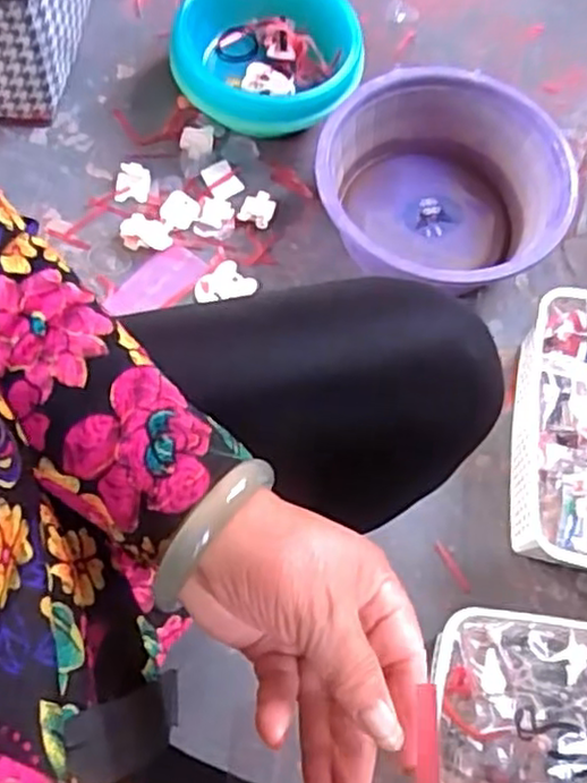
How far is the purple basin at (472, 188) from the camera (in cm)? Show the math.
Opposite edges: (314, 181), (579, 181)
Actual span ≈ 31.7 cm
Span in the image = 579 − 314 = 265 px
Focal length ≈ 750 px
Distance = focal length × actual span ÷ span in the image = 750 × 31.7 ÷ 265 = 89.7 cm
